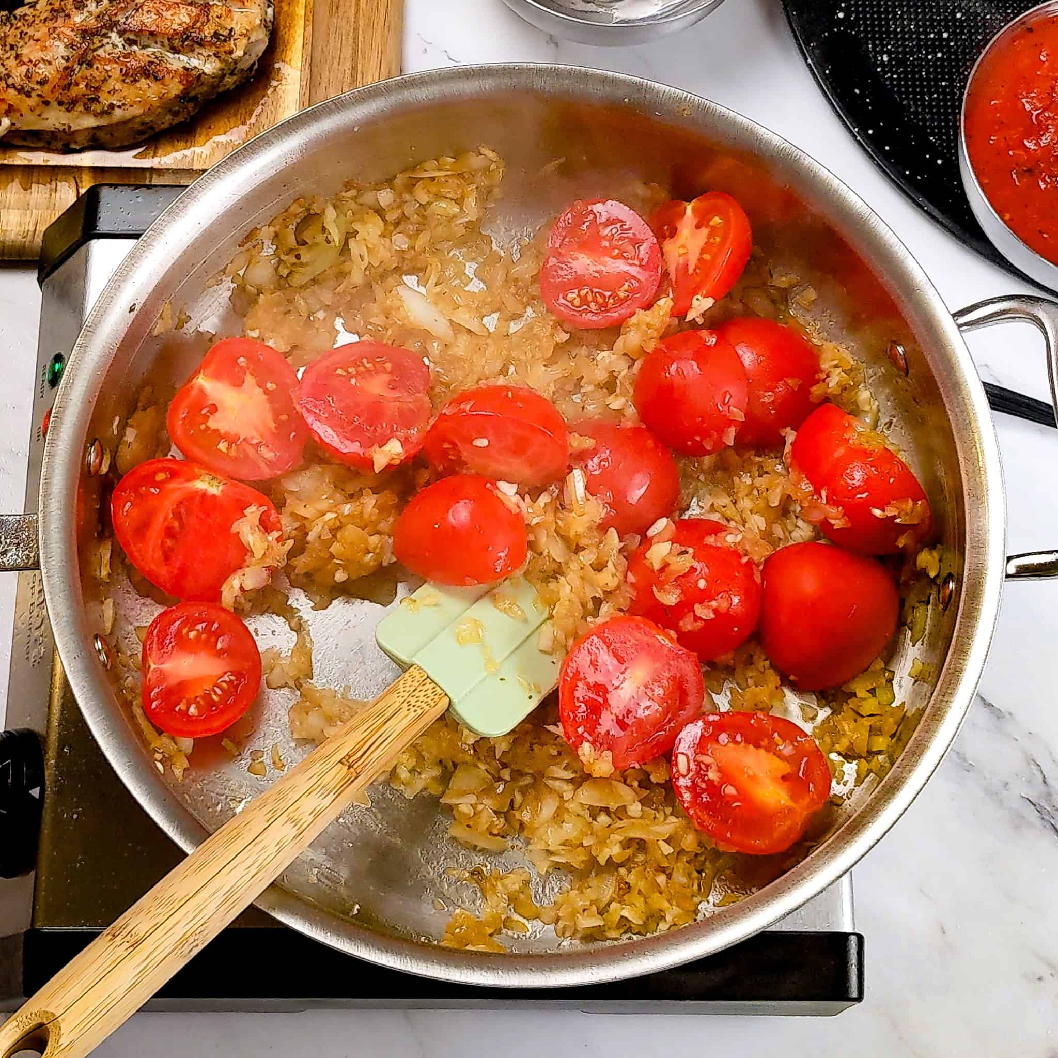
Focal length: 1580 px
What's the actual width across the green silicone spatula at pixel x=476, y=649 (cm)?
Somewhere near 5.8 centimetres.
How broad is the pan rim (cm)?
Something like 30.7 centimetres.
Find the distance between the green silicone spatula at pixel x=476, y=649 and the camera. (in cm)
The green silicone spatula at pixel x=476, y=649 sits about 52.4 centimetres away.
